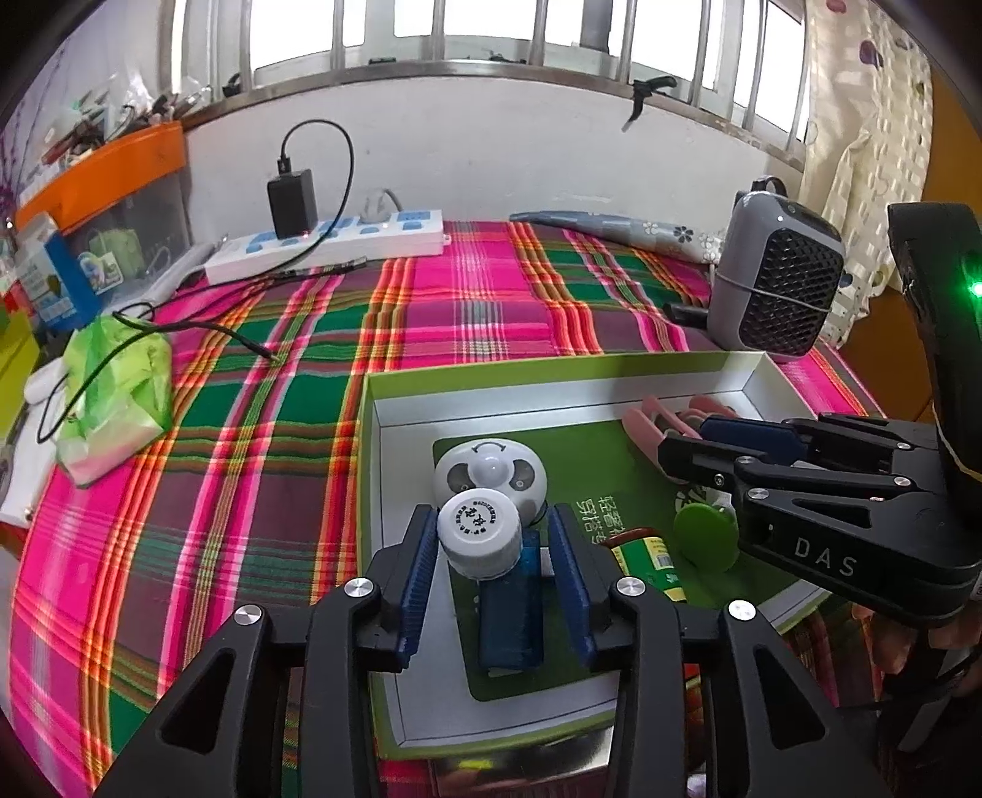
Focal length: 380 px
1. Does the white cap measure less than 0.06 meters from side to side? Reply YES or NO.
YES.
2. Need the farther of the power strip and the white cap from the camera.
power strip
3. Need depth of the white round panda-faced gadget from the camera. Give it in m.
0.14
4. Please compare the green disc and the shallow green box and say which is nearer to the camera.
green disc
